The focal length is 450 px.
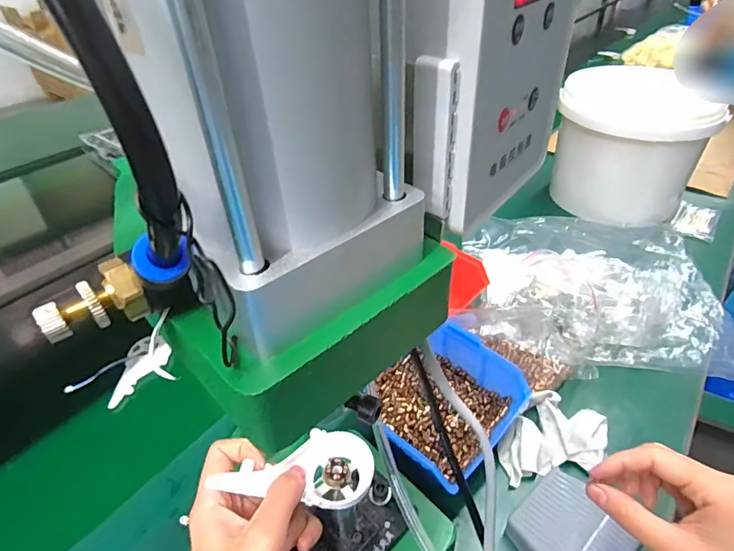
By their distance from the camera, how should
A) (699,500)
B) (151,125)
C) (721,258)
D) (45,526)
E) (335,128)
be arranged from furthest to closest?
(721,258) → (45,526) → (699,500) → (335,128) → (151,125)

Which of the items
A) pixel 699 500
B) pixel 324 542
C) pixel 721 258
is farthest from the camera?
pixel 721 258

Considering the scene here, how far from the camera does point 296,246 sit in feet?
0.439

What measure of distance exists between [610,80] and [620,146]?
142mm

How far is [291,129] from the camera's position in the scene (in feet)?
0.378

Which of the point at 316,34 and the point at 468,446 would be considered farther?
the point at 468,446

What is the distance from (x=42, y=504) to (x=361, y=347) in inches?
18.66

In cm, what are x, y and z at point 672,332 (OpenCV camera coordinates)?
(37.3, 7.0, 53.1)

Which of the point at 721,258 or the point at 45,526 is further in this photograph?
the point at 721,258

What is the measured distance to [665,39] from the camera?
1.371 m

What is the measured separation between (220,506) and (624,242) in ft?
2.134

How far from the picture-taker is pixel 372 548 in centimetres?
31.5

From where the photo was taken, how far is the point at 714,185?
79.1cm

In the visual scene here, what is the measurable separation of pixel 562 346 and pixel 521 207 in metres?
0.306

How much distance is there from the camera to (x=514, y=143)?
19.3 cm

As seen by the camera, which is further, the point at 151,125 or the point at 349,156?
the point at 349,156

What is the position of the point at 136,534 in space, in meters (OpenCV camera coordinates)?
(-0.182, 0.206, 0.370)

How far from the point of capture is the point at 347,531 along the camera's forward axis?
0.317 meters

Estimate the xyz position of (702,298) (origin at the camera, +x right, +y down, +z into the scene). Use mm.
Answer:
(434, 29, 561)

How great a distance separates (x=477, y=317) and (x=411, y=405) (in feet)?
0.363

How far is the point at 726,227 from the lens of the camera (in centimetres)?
67.7

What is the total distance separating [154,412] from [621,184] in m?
0.697

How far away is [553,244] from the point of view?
2.176 feet
